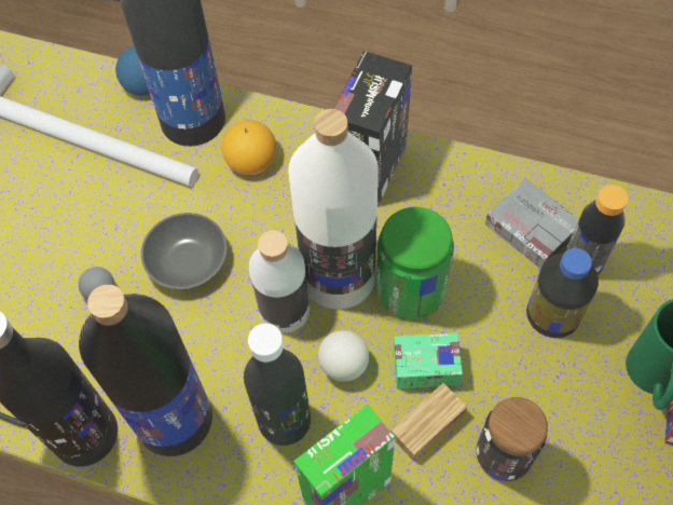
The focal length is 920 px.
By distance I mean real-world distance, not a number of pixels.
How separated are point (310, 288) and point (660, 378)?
393 mm

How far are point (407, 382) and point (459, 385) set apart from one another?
0.063m

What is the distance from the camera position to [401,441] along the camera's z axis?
38.68 inches

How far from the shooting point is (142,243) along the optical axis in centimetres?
109.7

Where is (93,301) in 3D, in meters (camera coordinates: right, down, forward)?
(-0.201, 0.041, 0.750)

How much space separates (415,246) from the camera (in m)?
0.971

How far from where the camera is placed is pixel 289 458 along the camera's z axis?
1001 mm

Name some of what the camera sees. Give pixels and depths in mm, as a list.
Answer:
- mug [664,363]: 955 mm
- bottle [145,370]: 797 mm
- hammer [63,130]: 1187 mm
- box [427,360]: 1010 mm

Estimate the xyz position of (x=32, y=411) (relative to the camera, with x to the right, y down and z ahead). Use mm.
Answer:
(-280, 147, 836)

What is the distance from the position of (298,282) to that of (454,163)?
0.311m

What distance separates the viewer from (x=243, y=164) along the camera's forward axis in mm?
1131

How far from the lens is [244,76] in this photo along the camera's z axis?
7.330ft

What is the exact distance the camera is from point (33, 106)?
1236mm

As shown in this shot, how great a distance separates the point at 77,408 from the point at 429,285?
388mm

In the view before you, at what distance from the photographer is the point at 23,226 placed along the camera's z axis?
45.16 inches
